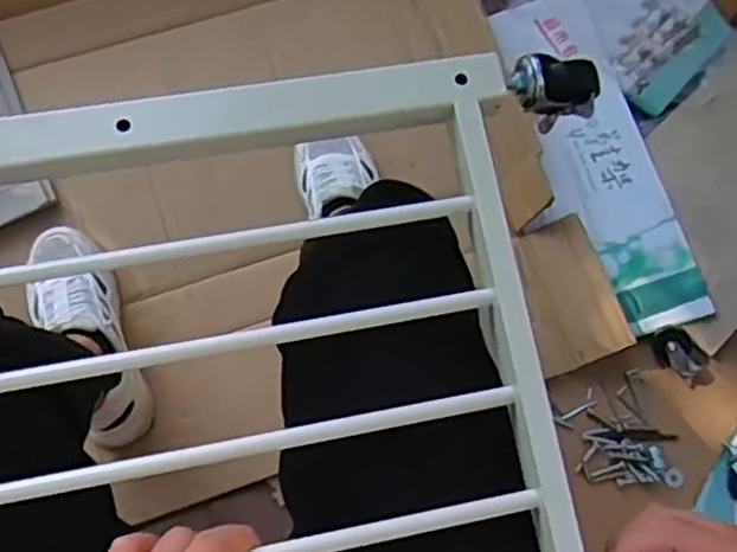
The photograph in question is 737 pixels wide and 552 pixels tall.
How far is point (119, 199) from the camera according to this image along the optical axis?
3.384ft

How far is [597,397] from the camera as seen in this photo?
96.1cm

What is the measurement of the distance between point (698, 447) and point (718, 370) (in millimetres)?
100

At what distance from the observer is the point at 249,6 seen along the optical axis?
1.162 metres

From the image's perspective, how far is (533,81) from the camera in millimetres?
474

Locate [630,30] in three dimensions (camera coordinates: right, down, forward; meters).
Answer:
(0.376, -0.352, 1.101)

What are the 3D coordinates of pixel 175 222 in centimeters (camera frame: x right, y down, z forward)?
(-25.9, -7.2, 103.3)

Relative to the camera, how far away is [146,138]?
0.447 metres

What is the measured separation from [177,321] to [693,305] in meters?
0.660

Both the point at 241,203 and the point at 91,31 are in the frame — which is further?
the point at 91,31

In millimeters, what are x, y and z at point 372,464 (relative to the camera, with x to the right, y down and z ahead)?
(3, 124, 505)

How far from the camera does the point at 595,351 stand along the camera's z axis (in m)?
0.961

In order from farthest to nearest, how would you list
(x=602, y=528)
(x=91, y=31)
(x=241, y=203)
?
(x=91, y=31) → (x=241, y=203) → (x=602, y=528)

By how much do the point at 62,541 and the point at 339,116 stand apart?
1.278 feet

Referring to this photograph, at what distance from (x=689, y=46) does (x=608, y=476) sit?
0.619 metres

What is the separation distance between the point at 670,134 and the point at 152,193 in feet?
2.284

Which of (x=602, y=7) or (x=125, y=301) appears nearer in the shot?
(x=125, y=301)

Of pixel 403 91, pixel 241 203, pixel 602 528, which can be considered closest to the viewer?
pixel 403 91

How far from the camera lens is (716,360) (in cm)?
96.4

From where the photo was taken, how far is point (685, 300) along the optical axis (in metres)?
0.958

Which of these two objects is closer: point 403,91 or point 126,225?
point 403,91

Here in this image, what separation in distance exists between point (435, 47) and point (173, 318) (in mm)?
526

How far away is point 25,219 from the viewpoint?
1032 mm
